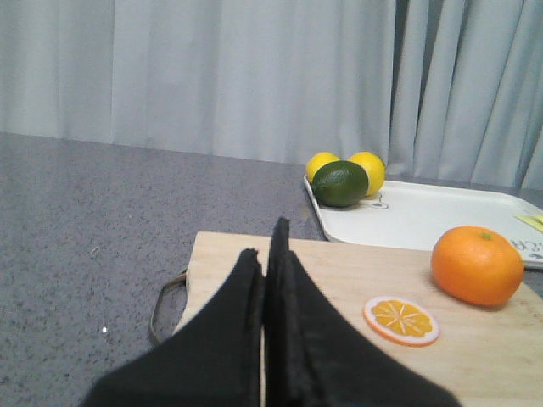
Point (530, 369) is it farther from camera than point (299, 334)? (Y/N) Y
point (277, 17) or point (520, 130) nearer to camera Point (277, 17)
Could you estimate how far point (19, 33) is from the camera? Approx. 675 millimetres
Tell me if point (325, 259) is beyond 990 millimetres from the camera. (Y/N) N
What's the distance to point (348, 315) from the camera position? Approx. 322 millimetres
